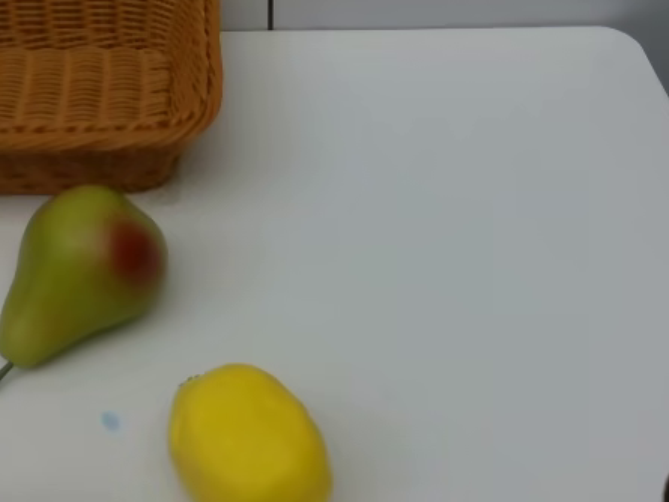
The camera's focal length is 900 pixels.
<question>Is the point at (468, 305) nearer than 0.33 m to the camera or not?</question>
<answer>no</answer>
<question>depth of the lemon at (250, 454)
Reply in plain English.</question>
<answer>It's 0.358 m away.</answer>
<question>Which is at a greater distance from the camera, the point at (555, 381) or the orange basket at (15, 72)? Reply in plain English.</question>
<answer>Probably the orange basket at (15, 72).</answer>
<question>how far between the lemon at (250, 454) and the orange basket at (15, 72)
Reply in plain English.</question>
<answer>0.375 m</answer>
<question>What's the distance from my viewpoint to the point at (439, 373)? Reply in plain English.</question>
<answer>0.462 m from the camera.</answer>
